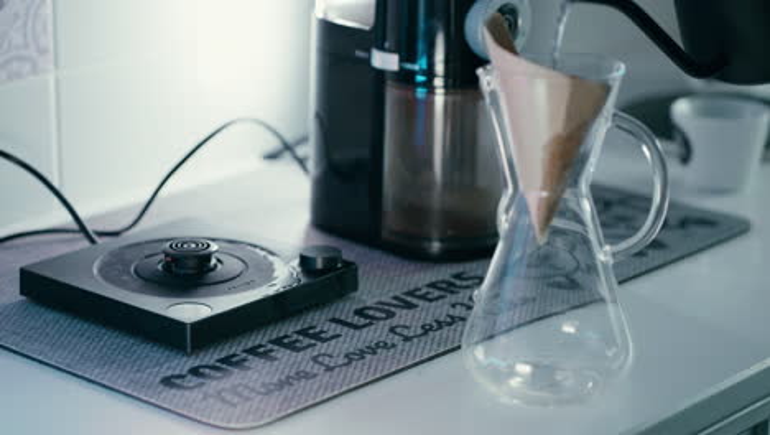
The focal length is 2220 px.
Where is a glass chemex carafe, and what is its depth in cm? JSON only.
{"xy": [561, 259], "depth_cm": 134.6}
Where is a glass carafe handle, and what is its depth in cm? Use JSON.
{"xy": [657, 187], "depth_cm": 140.8}
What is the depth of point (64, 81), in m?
1.643
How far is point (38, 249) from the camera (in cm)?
157.8
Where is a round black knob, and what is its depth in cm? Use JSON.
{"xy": [190, 257], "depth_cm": 145.2}
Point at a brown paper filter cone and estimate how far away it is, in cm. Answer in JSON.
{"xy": [542, 122], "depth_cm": 129.7}
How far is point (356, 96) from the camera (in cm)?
159.0
